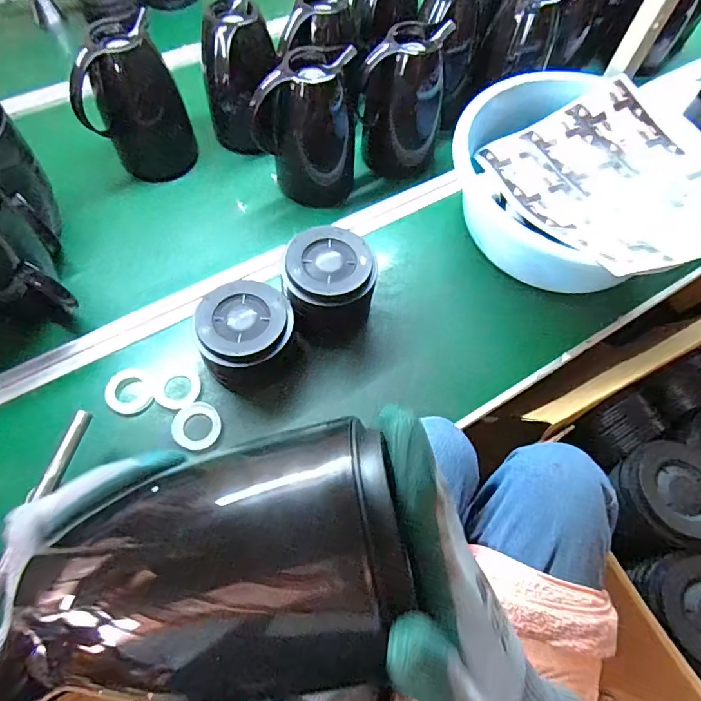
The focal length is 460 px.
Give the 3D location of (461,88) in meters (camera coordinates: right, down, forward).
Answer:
(0.199, -0.468, 0.817)

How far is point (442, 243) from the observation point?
73.5 centimetres

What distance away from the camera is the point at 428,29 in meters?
0.669

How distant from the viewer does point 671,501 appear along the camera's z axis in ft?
1.761

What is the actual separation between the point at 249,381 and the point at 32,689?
1.358 ft

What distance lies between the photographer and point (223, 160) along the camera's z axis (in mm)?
801

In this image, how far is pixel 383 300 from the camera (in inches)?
26.82

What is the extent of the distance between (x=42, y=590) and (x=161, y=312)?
18.98 inches

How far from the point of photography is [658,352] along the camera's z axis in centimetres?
65.8

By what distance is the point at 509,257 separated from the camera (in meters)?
0.665

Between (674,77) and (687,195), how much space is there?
1.686ft

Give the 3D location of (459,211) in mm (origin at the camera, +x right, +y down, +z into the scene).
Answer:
(181, -232, 763)

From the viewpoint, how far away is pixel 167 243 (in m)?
0.725

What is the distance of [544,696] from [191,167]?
2.745 ft

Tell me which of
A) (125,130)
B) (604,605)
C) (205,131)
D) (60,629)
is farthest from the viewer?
(205,131)

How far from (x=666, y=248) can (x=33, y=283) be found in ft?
2.591

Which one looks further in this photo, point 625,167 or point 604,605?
point 625,167

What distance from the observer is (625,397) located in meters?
0.613

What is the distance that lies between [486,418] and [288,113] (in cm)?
51.2

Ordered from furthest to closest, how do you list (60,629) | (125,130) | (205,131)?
(205,131) → (125,130) → (60,629)

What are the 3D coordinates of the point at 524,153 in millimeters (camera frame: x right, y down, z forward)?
(272, -308, 715)

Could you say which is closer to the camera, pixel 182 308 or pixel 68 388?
pixel 68 388

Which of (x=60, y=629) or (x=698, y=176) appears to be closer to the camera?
(x=60, y=629)
